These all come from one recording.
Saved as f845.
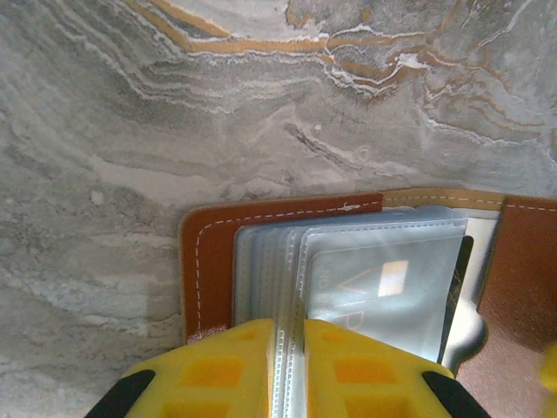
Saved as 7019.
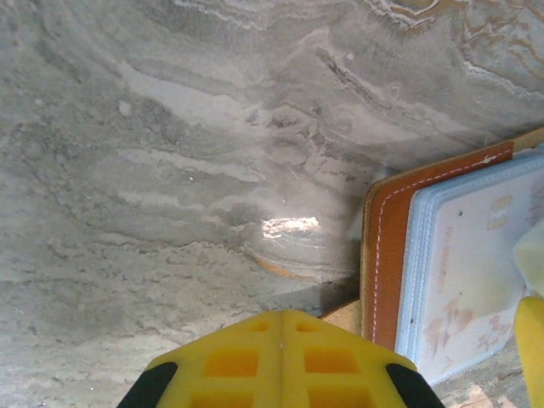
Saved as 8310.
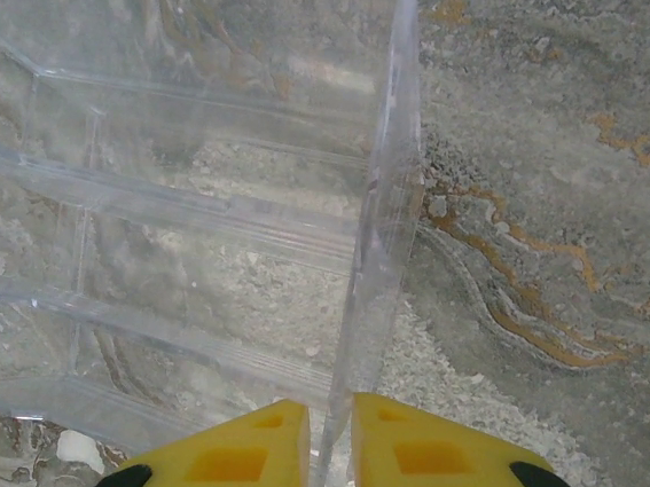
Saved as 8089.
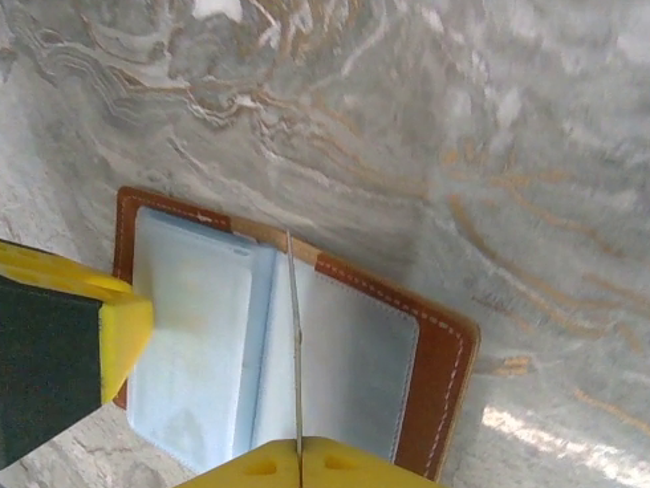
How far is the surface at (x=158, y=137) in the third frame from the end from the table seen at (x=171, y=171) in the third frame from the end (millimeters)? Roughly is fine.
8 millimetres.
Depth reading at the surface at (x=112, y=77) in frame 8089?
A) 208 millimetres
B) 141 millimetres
A) 208 millimetres
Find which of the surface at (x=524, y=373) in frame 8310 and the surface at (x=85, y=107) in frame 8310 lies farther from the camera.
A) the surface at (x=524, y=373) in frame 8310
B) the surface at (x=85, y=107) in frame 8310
B) the surface at (x=85, y=107) in frame 8310
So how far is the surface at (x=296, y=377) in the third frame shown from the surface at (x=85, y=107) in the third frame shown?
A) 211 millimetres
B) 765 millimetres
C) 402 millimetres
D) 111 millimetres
D) 111 millimetres
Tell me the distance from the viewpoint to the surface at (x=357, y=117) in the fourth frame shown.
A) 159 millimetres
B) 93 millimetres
A) 159 millimetres
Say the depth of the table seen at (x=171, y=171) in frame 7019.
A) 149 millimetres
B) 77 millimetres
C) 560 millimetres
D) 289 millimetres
B) 77 millimetres
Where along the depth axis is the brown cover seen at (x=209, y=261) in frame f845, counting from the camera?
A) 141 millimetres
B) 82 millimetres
B) 82 millimetres
